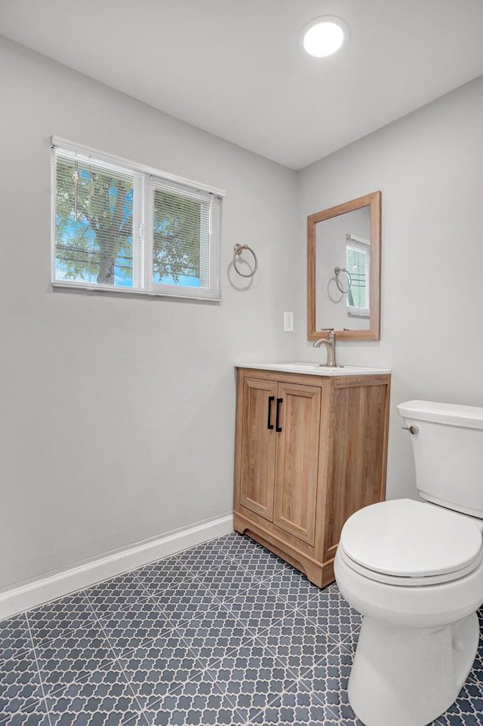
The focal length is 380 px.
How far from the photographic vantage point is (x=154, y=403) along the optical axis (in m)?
1.95

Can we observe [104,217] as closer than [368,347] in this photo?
Yes

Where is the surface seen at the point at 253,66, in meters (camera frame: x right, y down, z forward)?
(0.05, -1.26, 1.63)

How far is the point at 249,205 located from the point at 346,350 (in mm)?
1050

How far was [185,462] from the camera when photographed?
6.82 feet

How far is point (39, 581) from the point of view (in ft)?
5.32

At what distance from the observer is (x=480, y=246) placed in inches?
66.5

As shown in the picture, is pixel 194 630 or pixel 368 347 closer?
pixel 194 630

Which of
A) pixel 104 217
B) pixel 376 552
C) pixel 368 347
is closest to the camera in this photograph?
pixel 376 552

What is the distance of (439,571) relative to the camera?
3.46 ft

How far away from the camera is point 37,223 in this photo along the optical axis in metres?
1.58

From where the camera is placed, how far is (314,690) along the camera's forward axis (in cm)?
122

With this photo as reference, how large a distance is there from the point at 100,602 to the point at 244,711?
0.78m

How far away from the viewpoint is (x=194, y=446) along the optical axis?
6.93ft

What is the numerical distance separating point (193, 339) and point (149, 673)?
4.65 ft

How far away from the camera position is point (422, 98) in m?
1.82

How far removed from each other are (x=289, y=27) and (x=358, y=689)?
7.43 feet

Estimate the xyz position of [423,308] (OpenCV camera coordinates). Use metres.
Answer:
(0.90, -0.27, 1.89)

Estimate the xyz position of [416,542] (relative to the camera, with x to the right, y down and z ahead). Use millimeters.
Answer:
(542, 556, 1181)

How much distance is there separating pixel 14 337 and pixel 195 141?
139 centimetres

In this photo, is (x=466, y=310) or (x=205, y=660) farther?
(x=466, y=310)

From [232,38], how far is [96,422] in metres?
1.68

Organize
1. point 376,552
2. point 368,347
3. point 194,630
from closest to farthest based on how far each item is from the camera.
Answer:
point 376,552, point 194,630, point 368,347
